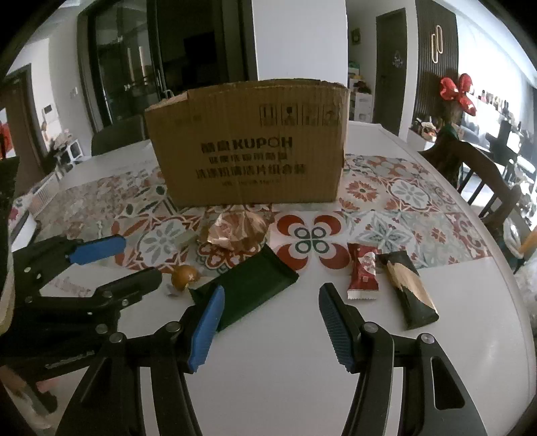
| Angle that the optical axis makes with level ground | 41° |
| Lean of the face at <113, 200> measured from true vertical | 90° |
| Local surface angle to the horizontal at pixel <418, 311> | 6° |
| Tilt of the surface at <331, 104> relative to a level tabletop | 87° |
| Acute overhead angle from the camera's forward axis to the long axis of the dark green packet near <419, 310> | 8° |
